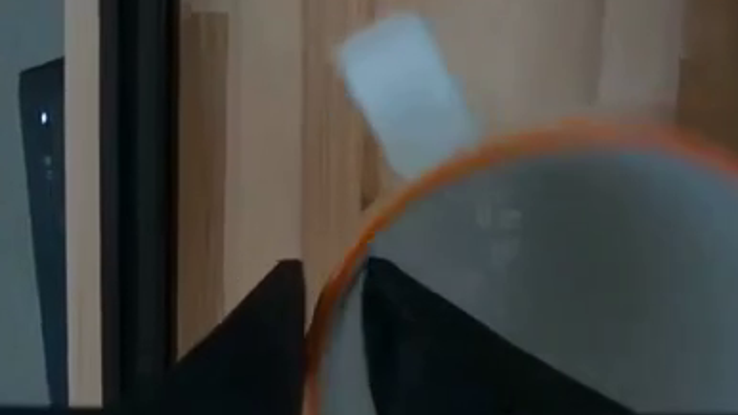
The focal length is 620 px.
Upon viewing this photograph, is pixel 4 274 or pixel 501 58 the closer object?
pixel 501 58

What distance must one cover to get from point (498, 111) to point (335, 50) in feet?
0.176

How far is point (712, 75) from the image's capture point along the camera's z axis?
192 mm

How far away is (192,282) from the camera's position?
0.682 ft

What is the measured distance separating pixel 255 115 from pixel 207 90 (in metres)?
0.018

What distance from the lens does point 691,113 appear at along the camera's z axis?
19.4 cm

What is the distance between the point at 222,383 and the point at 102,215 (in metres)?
0.149

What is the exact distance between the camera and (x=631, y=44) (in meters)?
0.191

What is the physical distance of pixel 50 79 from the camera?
557mm

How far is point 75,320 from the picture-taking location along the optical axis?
0.206m

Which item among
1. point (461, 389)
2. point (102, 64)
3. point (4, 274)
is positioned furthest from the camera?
point (4, 274)

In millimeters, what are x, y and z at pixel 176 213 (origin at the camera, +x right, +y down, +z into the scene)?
(-65, 2, 204)

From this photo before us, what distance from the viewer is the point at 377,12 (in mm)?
192

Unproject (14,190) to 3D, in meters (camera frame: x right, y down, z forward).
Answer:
(-0.664, -0.031, 1.082)

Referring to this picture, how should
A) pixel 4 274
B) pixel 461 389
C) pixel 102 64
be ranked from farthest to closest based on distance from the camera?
1. pixel 4 274
2. pixel 102 64
3. pixel 461 389

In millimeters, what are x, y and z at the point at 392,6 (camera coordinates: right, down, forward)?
(7, -62, 192)

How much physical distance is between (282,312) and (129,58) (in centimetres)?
13.7

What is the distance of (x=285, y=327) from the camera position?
7.7 cm

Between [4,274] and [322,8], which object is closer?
[322,8]

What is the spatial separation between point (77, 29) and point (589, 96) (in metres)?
0.162

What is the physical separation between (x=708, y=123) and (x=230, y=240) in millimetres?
150

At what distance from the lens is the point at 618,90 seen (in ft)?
0.636

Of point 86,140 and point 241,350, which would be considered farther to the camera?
point 86,140
